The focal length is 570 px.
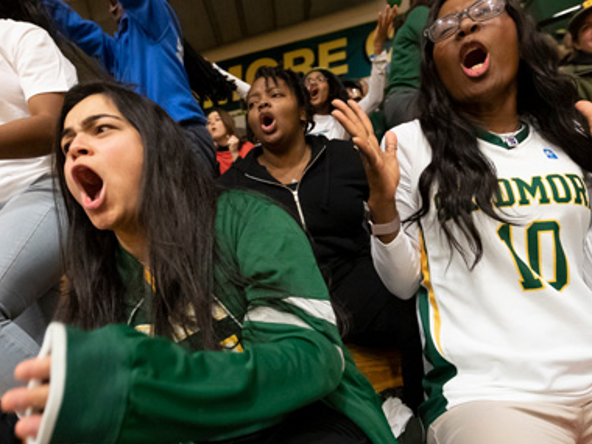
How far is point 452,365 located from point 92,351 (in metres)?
0.82

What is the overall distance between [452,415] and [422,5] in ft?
7.49

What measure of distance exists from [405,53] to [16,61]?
1870mm

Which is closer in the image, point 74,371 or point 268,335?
point 74,371

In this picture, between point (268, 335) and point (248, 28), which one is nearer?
point (268, 335)

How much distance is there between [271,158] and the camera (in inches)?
92.6

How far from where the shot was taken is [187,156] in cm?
118

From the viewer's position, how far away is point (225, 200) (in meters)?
1.15

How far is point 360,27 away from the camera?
7.51 meters

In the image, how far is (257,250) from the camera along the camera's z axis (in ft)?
3.33

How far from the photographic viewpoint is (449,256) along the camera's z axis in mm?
1312

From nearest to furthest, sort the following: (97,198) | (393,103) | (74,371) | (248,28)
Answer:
(74,371), (97,198), (393,103), (248,28)

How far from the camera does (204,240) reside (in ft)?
3.44

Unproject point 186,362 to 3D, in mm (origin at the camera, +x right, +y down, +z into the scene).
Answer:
(-143, 183, 719)

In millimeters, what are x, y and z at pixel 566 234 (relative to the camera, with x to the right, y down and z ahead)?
(607, 31, 1313)

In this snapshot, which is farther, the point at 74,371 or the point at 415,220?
the point at 415,220

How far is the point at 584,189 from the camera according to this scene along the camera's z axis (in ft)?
4.59

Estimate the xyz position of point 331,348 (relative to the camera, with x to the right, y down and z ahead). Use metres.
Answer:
(0.06, 0.21, 0.93)

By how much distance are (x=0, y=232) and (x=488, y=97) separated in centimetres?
125

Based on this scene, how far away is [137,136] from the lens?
1145 millimetres

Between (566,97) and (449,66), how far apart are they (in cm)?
32

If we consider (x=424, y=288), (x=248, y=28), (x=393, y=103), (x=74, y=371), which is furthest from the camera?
(x=248, y=28)

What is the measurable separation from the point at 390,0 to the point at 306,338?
118 inches
